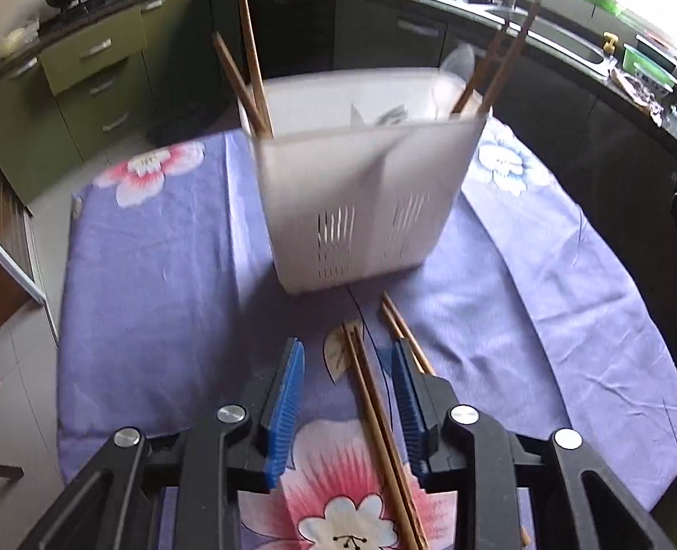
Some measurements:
depth check: point (141, 274) vs point (483, 104), which is farther
[A] point (483, 104) [B] point (141, 274)
B

Tell me which of point (149, 20) and point (572, 133) sits nearer to the lens.
[A] point (149, 20) [B] point (572, 133)
B

Which is farther out, point (426, 173) or point (298, 18)?
[A] point (298, 18) [B] point (426, 173)
A

